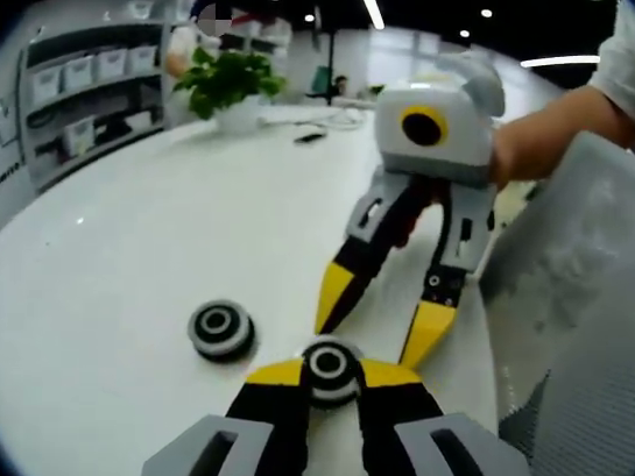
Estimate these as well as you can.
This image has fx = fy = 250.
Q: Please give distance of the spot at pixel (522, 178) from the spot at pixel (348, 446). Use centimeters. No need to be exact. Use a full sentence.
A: The spot at pixel (348, 446) lies at a distance from the spot at pixel (522, 178) of about 26 cm.
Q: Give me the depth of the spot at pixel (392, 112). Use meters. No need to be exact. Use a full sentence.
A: From the lens, the spot at pixel (392, 112) is about 0.12 m away.
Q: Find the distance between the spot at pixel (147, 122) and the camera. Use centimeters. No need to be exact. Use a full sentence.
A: The range from the camera to the spot at pixel (147, 122) is 198 cm.
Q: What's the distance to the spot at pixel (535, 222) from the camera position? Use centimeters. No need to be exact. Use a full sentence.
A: Looking through the camera, the spot at pixel (535, 222) is about 17 cm away.
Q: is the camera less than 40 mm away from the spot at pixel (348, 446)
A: no
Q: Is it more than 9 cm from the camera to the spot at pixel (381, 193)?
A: yes
